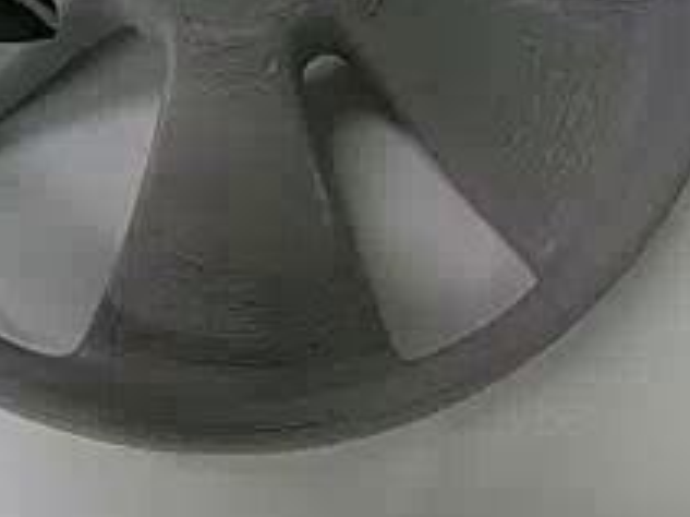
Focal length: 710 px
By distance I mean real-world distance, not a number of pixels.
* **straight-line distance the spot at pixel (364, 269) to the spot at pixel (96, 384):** 0.09m
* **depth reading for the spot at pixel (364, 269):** 0.24m
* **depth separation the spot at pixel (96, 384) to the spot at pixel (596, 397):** 0.03m
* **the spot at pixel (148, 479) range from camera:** 0.23m
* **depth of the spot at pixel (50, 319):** 0.23m
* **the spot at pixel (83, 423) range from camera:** 0.19m
